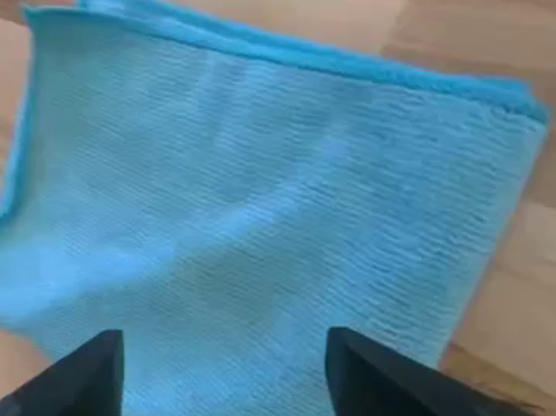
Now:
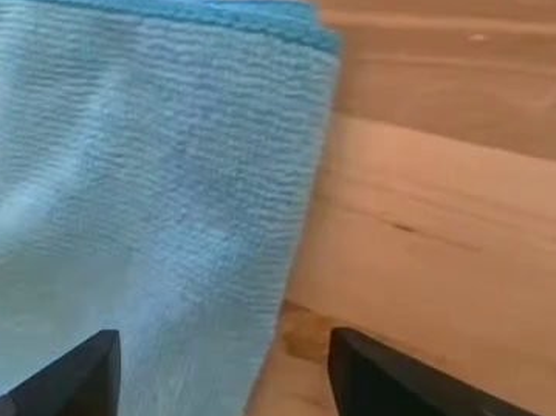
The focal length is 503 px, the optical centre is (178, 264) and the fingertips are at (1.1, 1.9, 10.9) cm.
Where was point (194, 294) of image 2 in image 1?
[381, 306]
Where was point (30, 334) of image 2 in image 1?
[225, 324]
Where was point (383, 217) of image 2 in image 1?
[553, 288]
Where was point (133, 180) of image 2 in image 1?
[343, 208]
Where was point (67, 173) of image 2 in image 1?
[282, 198]
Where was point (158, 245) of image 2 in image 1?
[356, 263]
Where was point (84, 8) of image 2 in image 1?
[322, 72]
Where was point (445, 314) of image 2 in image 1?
out of view
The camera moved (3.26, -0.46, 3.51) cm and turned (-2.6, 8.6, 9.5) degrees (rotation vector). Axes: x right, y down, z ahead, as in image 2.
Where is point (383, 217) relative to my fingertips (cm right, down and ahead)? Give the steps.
Match in image 1: (553, 288)
Lens distortion: small
Corrected for the turn = (553, 288) rotated by (2.6, -8.6, -9.5) degrees = (445, 213)
Disparity in x = 445 - 383 = 62 px
Pixels from centre = 445 - 178 = 267 px
Depth = (focal length · move right - pixels from centre · move ahead) / disparity = (503 · 3.26 - 267 · 3.51) / 62 = (1639.78 - 937.17) / 62 = 702.61 / 62 = 11.3 cm
Right of the camera = (x - centre x) · depth / focal length = (383 - 178) · 11.3 / 503 = 4.6 cm
Down from the camera = (y - centre y) · depth / focal length = (217 - 264) · 11.3 / 503 = -1.1 cm
Offset = (right, down, depth) - fingertips = (4.6, -1.1, 11.3) - (1.1, 1.9, 10.9) = (3.5, -3.0, 0.4) cm
Between the fingers? no
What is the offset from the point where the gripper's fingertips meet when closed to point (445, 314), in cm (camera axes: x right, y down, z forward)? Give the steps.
Match in image 1: out of view, so can't triangulate
Depth ≈ 10.6 cm
Right of the camera = (x - centre x) · depth / focal length = (445 - 178) · 10.6 / 503 = 5.6 cm
Down from the camera = (y - centre y) · depth / focal length = (314 - 264) · 10.6 / 503 = 1.1 cm
Offset = (right, down, depth) - fingertips = (5.6, 1.1, 10.6) - (1.1, 1.9, 10.9) = (4.5, -0.8, -0.3) cm
Between the fingers? maybe
